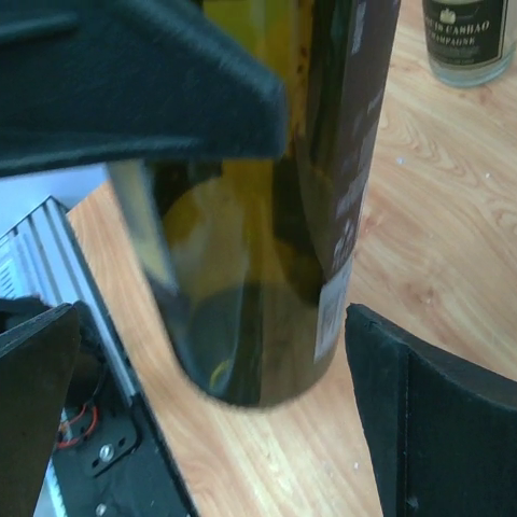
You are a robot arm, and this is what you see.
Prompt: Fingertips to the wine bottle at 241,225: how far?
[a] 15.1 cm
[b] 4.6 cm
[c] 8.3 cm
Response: [b] 4.6 cm

